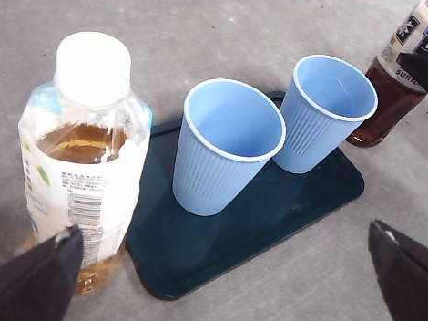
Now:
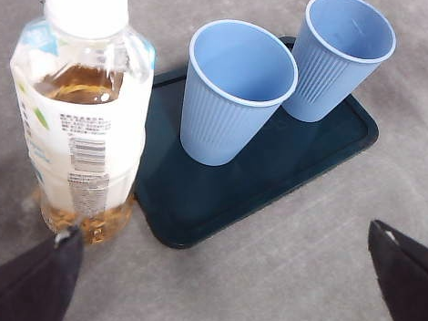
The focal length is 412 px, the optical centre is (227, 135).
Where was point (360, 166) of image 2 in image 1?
[347, 218]
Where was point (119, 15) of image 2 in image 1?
[121, 85]
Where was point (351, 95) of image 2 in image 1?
[337, 148]
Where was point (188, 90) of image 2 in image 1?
[181, 144]
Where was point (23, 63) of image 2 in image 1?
[30, 125]
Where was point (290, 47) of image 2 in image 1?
[279, 104]
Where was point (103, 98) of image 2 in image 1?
[102, 159]
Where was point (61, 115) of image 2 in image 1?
[62, 173]
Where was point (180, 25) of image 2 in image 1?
[176, 79]
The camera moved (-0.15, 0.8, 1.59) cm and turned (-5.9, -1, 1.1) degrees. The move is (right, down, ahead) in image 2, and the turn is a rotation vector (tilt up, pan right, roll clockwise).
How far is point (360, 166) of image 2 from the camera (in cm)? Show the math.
Match in image 1: (347, 218)
Lens distortion: small
Without the rotation = (347, 218) rotated by (5.9, 1, -1.1) degrees = (354, 173)
Parallax in y = 173 - 166 = 7 px, too small to triangulate
Estimated depth ≈ 42.2 cm
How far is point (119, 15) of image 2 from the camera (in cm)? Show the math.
Match in image 1: (121, 85)
Lens distortion: small
Without the rotation = (121, 85) rotated by (5.9, 1, -1.1) degrees = (125, 44)
Parallax in y = 44 - 15 = 29 px
Pixels from centre = 44 - 135 = -91 px
Depth = (focal length * move down - pixels from centre * move ahead) / parallax = (412 * 0.8 - (-91) * 1.59) / 29 = (329.6 - (-144.69)) / 29 = 474.29 / 29 = 16.4 cm
